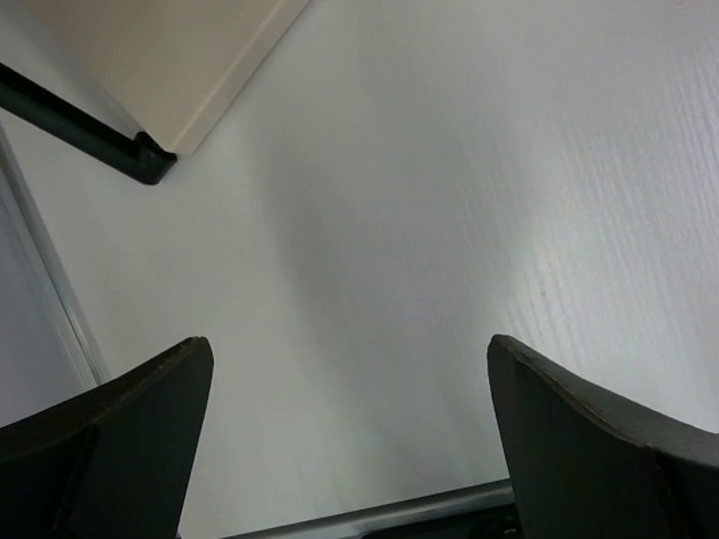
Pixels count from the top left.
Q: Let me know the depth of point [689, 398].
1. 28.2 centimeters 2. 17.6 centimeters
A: 1
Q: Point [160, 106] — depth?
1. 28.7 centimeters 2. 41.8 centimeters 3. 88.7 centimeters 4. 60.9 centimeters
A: 1
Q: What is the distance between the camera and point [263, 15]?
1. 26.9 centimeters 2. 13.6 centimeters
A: 1
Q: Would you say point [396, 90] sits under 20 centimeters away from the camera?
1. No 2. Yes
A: 1
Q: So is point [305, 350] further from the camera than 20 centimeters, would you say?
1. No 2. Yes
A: 2
